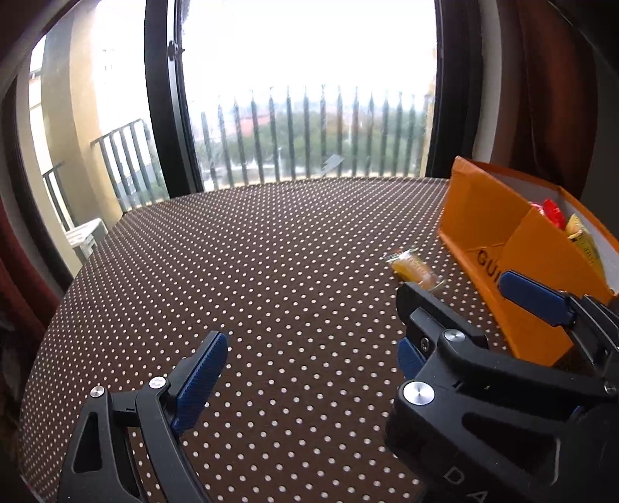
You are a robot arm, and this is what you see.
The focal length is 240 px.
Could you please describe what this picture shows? Black gripper fingers with blue pads reach over a table with a brown polka-dot cloth, where a small wrapped item lies beside an open orange box, with a window and a railing behind.
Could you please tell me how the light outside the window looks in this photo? The daylight outside is very bright, and the sky looks washed out.
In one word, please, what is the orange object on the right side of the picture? Box
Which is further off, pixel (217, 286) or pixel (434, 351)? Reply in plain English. It would be pixel (217, 286).
